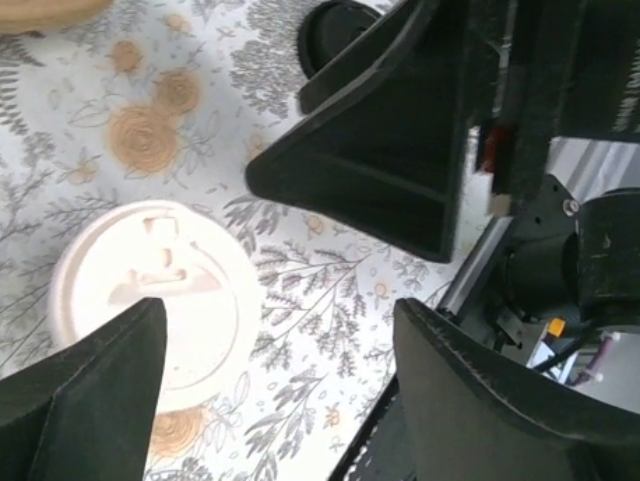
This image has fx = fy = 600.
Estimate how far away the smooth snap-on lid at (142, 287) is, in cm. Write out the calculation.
Physical size ≈ 8.5 cm
Edges: (74, 243), (247, 356)
Size in the image = √((247 - 74)² + (356 - 243)²) = 207 px
Depth = focal length × physical size / size in the image = 600 × 8.5 / 207 = 24.6 cm
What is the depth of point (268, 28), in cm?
43.9
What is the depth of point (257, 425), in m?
0.376
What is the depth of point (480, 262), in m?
0.475
